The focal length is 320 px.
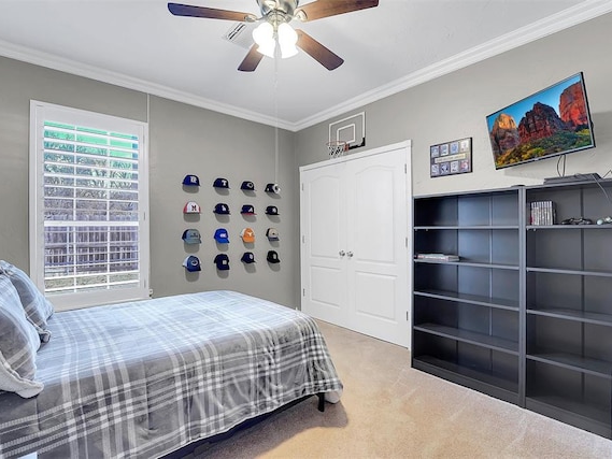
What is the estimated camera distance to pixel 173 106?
3.74 metres

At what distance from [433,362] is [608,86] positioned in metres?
2.46

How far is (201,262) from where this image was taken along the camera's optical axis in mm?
3903

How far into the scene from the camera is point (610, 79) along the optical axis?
2084 millimetres

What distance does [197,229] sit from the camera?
388 centimetres

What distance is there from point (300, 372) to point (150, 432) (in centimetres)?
88

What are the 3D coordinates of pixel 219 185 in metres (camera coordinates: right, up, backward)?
(-1.05, 0.54, -4.00)

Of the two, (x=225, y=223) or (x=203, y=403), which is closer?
(x=203, y=403)

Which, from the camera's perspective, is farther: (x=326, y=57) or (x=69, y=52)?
(x=69, y=52)

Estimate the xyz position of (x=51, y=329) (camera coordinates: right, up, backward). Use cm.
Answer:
(-156, -62, -204)

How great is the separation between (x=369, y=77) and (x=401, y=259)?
1.94 m

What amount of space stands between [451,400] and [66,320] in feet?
9.10

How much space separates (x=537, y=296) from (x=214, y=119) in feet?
12.6

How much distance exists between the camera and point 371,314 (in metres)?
3.76

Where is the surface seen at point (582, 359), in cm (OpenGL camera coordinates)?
(186, -87, -207)

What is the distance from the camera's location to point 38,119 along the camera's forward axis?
117 inches

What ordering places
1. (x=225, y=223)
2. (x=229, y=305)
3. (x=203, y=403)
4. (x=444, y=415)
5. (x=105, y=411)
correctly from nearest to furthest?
(x=105, y=411), (x=203, y=403), (x=444, y=415), (x=229, y=305), (x=225, y=223)

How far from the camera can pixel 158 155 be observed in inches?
143

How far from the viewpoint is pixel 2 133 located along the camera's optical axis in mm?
2855

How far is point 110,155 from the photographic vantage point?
3313 millimetres

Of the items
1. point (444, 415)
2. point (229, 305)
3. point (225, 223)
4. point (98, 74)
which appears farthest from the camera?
point (225, 223)

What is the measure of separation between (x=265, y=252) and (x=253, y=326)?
8.10ft

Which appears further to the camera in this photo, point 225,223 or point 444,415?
point 225,223
